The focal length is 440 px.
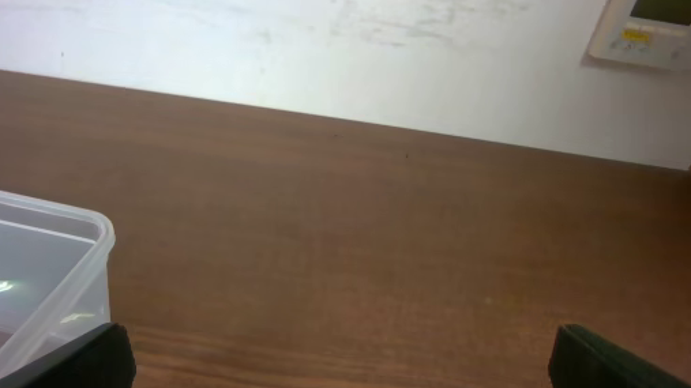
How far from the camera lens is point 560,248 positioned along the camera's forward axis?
44.4 centimetres

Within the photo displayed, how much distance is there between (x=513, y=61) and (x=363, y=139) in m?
0.224

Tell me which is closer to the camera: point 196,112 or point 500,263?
point 500,263

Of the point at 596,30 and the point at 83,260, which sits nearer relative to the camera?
the point at 83,260

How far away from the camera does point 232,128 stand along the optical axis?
21.45 inches

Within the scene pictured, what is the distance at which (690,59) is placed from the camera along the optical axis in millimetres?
577

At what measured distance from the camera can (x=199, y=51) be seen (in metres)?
0.574

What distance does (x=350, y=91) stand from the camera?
1.986 ft

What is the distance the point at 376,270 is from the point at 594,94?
0.443 meters

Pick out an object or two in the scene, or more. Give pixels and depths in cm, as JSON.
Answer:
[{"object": "wall control panel", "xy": [671, 8], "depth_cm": 54.1}]

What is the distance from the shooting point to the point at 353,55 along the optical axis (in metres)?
0.578

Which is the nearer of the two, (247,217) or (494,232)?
(247,217)

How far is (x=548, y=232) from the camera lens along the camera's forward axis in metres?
0.467

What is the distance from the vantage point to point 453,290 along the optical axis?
1.207ft

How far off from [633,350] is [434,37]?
0.407 m

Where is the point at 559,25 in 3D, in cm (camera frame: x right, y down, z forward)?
(27.3, -21.5, 55.8)

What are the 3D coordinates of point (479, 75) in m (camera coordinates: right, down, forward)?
(0.180, -0.160, 0.593)

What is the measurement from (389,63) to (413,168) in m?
0.152
